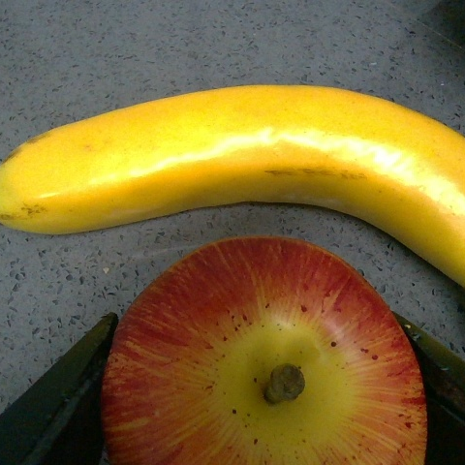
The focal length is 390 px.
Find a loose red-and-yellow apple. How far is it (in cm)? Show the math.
Position in the image: (264, 358)
Edges: (110, 351), (413, 351)
Size in the image = 413 − 110 = 303 px
Actual size ≈ 5.7 cm
Depth = focal length × actual size ÷ size in the image = 390 × 5.7 ÷ 303 = 7.3 cm
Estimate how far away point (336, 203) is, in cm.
13.7
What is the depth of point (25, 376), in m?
0.13
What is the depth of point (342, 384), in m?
0.07
